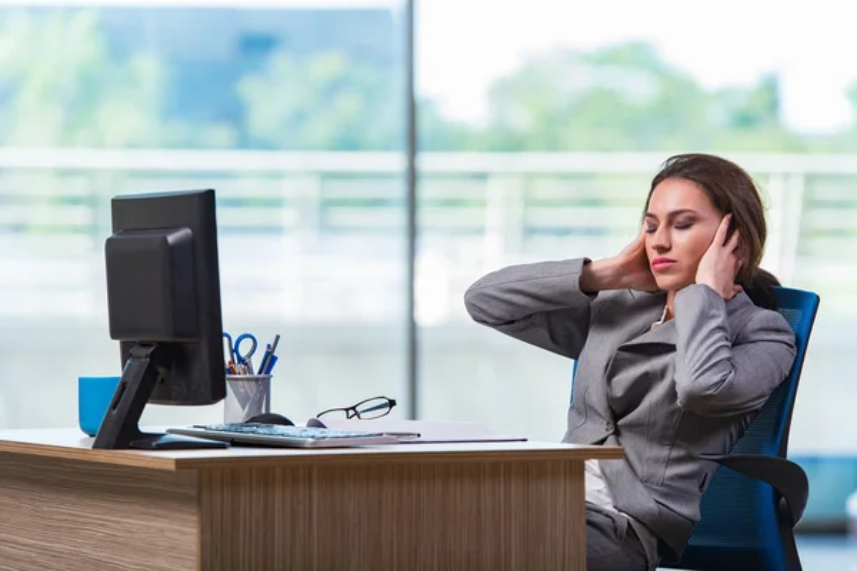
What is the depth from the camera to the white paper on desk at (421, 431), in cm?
369.6
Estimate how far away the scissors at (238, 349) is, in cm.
406.6
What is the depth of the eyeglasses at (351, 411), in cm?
396.5
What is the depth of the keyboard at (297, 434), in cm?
325.2
